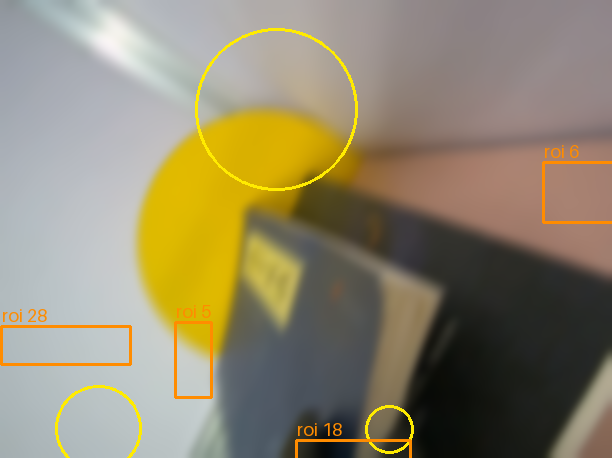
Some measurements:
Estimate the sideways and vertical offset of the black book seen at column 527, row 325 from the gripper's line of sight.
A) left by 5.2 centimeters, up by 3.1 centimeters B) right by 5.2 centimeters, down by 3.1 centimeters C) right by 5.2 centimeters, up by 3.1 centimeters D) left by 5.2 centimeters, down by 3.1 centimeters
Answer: C
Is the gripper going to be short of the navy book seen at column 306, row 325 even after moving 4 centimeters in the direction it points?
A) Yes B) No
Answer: B
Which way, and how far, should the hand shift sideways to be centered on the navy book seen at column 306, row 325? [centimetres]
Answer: Left by 1.3 centimeters
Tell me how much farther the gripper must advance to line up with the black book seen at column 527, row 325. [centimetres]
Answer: 0.5 centimeters
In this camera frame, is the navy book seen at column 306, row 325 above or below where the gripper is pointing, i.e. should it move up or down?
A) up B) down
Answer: A
